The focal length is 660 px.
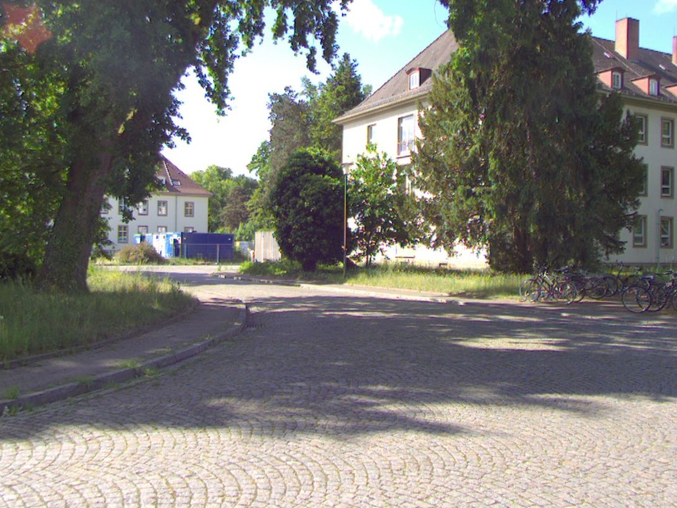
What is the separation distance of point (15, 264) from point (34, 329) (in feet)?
45.7

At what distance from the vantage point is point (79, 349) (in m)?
9.14

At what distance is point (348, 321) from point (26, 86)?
1159 cm

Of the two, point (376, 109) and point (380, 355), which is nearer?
point (380, 355)

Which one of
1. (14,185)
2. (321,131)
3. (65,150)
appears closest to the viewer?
(65,150)

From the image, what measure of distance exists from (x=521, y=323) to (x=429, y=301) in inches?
218

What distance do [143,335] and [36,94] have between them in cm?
971

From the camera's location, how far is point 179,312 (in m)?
14.3

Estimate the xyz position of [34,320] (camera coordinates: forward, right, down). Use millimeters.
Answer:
(9544, -4564, 964)

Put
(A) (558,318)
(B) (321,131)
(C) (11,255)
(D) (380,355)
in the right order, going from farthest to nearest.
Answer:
(B) (321,131), (C) (11,255), (A) (558,318), (D) (380,355)

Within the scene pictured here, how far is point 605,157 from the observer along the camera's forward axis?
29.8m

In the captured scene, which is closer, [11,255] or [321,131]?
[11,255]

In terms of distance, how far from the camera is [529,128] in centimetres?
2700

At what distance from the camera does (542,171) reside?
26822mm

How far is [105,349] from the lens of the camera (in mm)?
9214

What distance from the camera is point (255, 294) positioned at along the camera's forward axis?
68.9 feet

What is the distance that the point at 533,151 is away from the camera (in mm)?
28538

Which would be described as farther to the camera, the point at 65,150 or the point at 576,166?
the point at 576,166

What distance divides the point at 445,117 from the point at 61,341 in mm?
23283

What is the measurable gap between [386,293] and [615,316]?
7.58 meters

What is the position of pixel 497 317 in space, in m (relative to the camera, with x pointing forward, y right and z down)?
(14.62, 3.37, 1.31)

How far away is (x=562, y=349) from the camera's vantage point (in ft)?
33.7

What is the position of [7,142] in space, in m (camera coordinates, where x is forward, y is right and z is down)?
(15.25, -8.02, -2.60)
